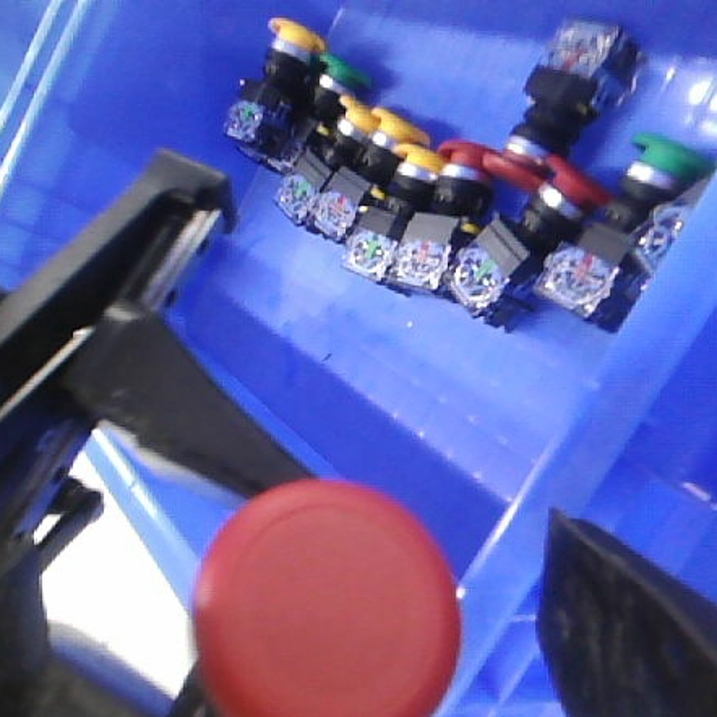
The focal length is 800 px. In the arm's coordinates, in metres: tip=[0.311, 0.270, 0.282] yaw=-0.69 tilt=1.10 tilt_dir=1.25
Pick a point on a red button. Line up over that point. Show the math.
Red button: at (330, 617)
Spot straight below the gripper: (296, 590)
Error right in the image ≈ 0.012 m
Error up in the image ≈ -0.008 m
Image right, in the arm's axes = (cos(yaw), sin(yaw)) = (cos(-0.69), sin(-0.69)) = (0.771, -0.637)
Image up, in the arm's axes = (-sin(yaw), cos(yaw)) = (0.637, 0.771)
Move = error right × image right + error up × image up = 0.012 × (0.771, -0.637) + (-0.008) × (0.637, 0.771) = (0.004, -0.014) m
Goal = tip + move = (0.311, 0.270) + (0.004, -0.014) = (0.315, 0.256) m
Length of the move = √(0.004² + (-0.014)²) = 0.015 m
Lined up before the move (within 0.02 m)? 0.015 < 0.02, so yes
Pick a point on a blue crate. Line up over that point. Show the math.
Blue crate: at (657, 429)
Spot straight below the gripper: (296, 590)
Error right in the image ≈ 0.044 m
Error up in the image ≈ 0.048 m
Image right, in the arm's axes = (cos(yaw), sin(yaw)) = (cos(-0.69), sin(-0.69)) = (0.771, -0.637)
Image up, in the arm's axes = (-sin(yaw), cos(yaw)) = (0.637, 0.771)
Move = error right × image right + error up × image up = 0.044 × (0.771, -0.637) + 0.048 × (0.637, 0.771) = (0.065, 0.009) m
Goal = tip + move = (0.311, 0.270) + (0.065, 0.009) = (0.376, 0.279) m
Length of the move = √(0.065² + 0.009²) = 0.066 m
Lined up before the move (within 0.02 m)? 0.066 ≥ 0.02, so no
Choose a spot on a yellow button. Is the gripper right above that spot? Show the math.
Yellow button: at (394, 125)
Spot straight below the gripper: (296, 590)
Error right in the image ≈ -0.046 m, ignoring height (the point only appears right of the landing spot because of the viewpoint)
Error up in the image ≈ 0.324 m
Image right, in the arm's axes = (cos(yaw), sin(yaw)) = (cos(-0.69), sin(-0.69)) = (0.771, -0.637)
Image up, in the arm's axes = (-sin(yaw), cos(yaw)) = (0.637, 0.771)
Move = error right × image right + error up × image up = -0.046 × (0.771, -0.637) + 0.324 × (0.637, 0.771) = (0.171, 0.279) m
Goal = tip + move = (0.311, 0.270) + (0.171, 0.279) = (0.482, 0.549) m
Length of the move = √(0.171² + 0.279²) = 0.327 m
Lined up (within 0.02 m)? 0.327 ≥ 0.02, so no
